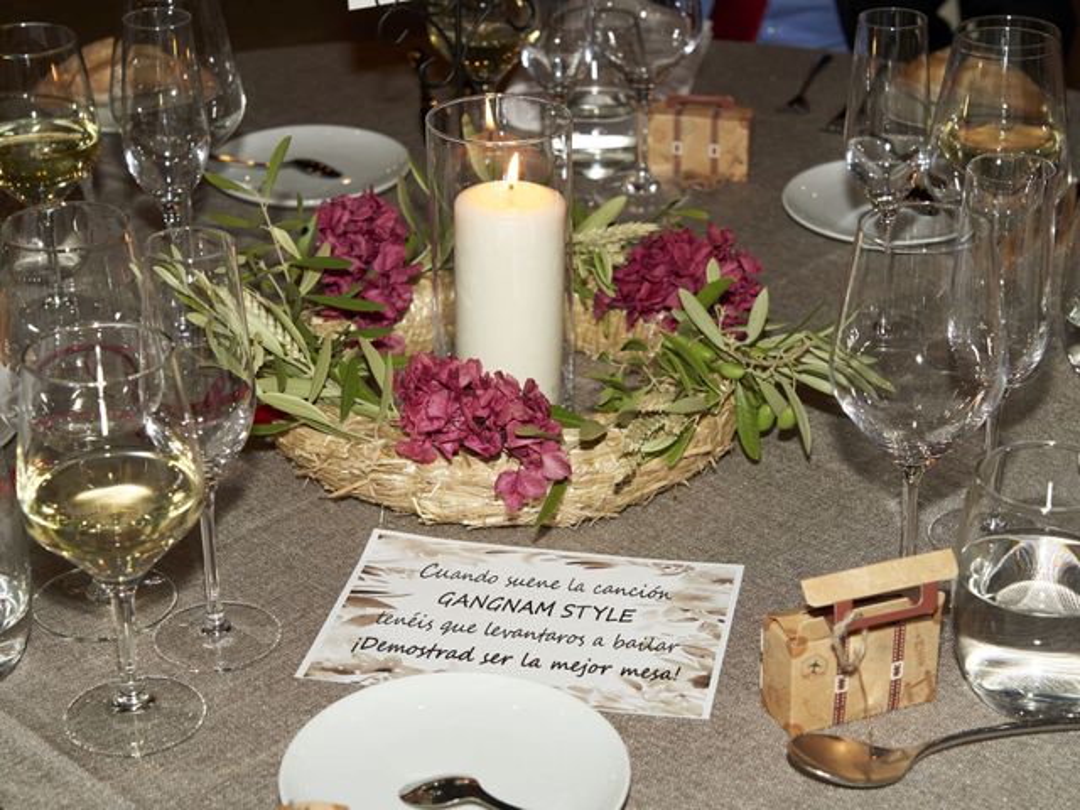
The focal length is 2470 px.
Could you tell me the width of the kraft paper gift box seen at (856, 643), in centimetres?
7.4cm.
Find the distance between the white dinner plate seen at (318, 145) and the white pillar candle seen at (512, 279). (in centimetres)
46.7cm.
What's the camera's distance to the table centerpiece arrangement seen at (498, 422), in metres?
1.325m.
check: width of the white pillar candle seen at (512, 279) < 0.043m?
No.
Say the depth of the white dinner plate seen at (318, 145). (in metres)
1.840m.
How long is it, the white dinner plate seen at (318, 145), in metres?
0.147m.
